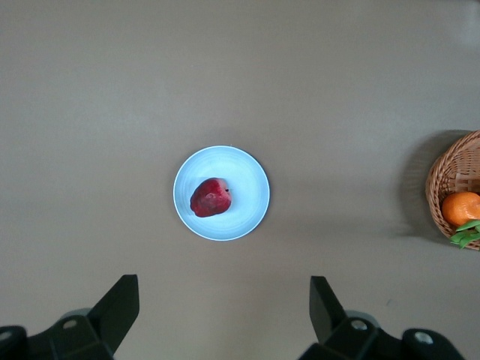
> Depth reading at the dark red apple? A rough figure will do. Don't use digits.
Fifty-six centimetres
> The dark red apple — how wide is it in reality? A rough figure will do. Don't use digits.
Eight centimetres
> what is distance between the worktop located at x=89, y=98 and the blue plate located at x=248, y=203
A rough figure will do. Don't use digits.
Forty centimetres
